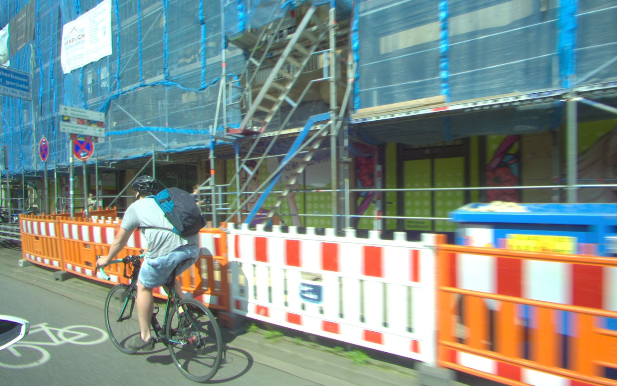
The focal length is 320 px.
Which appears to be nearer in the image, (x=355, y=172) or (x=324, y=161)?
(x=355, y=172)

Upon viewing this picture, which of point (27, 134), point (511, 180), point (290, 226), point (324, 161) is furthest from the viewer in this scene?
point (27, 134)

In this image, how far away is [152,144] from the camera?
30.0 feet

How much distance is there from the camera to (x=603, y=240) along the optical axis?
90.3 inches

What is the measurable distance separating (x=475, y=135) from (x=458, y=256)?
9.94ft

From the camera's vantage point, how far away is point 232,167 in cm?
1059

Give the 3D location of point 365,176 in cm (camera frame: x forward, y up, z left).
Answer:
(808, 56, -145)

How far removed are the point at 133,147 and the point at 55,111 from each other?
222 inches

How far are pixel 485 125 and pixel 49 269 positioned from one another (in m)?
8.72

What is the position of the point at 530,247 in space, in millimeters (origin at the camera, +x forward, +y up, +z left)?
(2576, -379, -1809)

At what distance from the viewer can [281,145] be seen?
6.91 meters

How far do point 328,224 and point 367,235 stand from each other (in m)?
1.17

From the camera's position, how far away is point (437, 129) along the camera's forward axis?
523cm

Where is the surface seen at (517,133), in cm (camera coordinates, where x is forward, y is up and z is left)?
(468, 92, -310)

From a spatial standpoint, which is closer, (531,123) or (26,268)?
(531,123)

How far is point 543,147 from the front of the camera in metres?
6.00

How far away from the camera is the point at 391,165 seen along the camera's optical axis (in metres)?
7.98

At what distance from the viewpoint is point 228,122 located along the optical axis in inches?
282

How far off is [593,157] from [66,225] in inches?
379

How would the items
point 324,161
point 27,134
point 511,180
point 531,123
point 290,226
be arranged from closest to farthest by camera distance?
point 531,123 → point 511,180 → point 324,161 → point 290,226 → point 27,134

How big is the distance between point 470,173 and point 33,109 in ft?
57.2

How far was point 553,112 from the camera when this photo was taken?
14.5ft

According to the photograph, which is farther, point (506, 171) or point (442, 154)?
point (442, 154)
